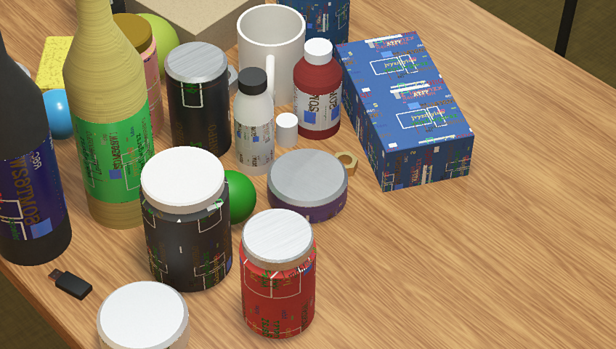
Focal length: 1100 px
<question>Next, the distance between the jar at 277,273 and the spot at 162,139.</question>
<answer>32.0cm</answer>
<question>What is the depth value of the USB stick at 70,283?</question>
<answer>107.7cm</answer>
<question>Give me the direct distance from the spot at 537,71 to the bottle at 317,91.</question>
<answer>30.1cm</answer>
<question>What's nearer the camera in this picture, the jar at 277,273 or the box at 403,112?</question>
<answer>The jar</answer>
